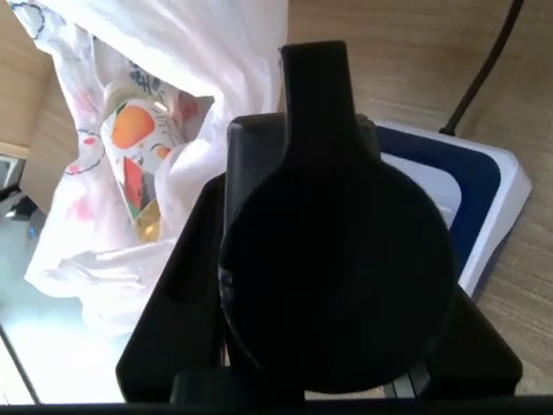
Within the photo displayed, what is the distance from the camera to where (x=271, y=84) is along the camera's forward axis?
227 mm

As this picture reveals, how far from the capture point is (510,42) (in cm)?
21.6

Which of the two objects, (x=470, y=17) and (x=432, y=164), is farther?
(x=470, y=17)

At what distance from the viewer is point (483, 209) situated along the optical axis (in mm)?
154

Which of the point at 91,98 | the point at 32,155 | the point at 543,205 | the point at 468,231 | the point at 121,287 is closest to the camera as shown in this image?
the point at 468,231

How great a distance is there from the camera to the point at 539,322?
19.0cm

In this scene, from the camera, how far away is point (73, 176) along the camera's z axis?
14.58 inches

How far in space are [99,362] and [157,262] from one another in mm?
1765

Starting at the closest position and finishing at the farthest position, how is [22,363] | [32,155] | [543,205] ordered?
[543,205], [32,155], [22,363]

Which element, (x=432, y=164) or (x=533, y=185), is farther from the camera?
(x=533, y=185)

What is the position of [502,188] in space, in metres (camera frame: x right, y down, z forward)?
(0.087, -0.007, 0.150)

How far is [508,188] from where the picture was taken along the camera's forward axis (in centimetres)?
15.0

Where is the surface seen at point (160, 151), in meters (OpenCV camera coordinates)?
(-0.094, -0.045, 0.301)

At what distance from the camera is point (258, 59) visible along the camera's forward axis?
22.3 cm

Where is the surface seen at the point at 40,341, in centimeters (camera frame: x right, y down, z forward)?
(-129.6, 74.0, 200.2)

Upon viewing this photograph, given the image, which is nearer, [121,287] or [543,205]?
[543,205]

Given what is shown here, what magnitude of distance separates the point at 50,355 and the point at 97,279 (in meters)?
2.138

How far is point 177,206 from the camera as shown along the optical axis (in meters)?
0.224

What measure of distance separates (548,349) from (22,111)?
0.698 m

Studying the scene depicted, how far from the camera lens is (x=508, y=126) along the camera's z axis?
21.1 cm

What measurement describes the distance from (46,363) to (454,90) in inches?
92.04

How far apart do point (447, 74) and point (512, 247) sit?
0.351ft
